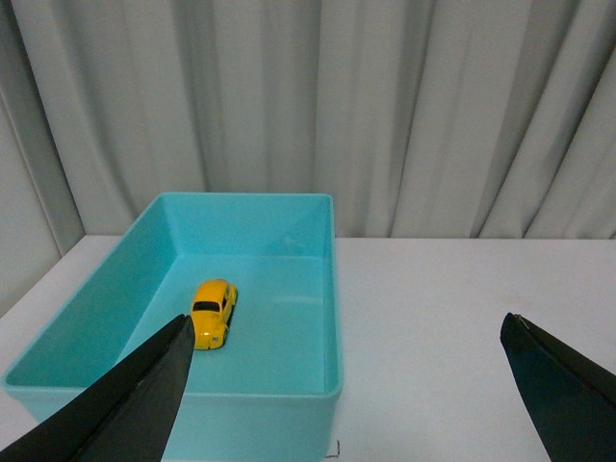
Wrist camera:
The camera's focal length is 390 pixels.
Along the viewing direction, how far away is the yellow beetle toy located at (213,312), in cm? The depth is 40.2 cm.
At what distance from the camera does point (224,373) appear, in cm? Point (224,373) sits about 38.9 cm away.
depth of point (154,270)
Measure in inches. Point (154,270) sits about 19.3 in away.
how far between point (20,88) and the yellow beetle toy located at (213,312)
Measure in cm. Approximately 37.9 cm.
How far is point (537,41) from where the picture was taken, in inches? Its depth is about 17.6 in.
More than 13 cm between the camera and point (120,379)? No
